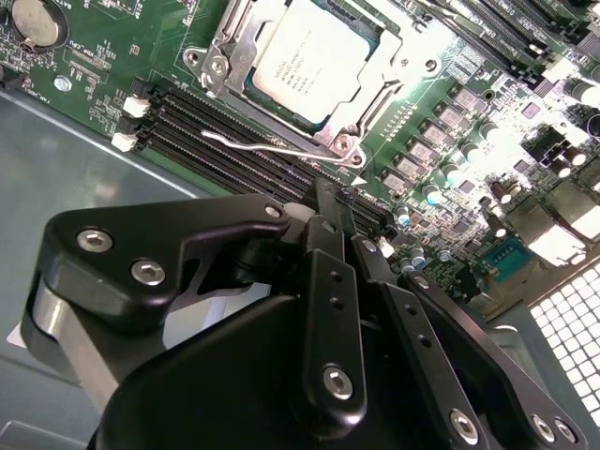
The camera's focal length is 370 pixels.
Of the two, the point at column 444, row 276 and the seated cpu at pixel column 314, row 61, the farther is the point at column 444, row 276.
The point at column 382, row 289 sits 100mm from the camera.
With the point at column 149, row 380 set to zero depth, the point at column 566, row 199 sits at 127mm.
Seen from the camera, the point at column 586, row 146 lies at a depth of 180mm.
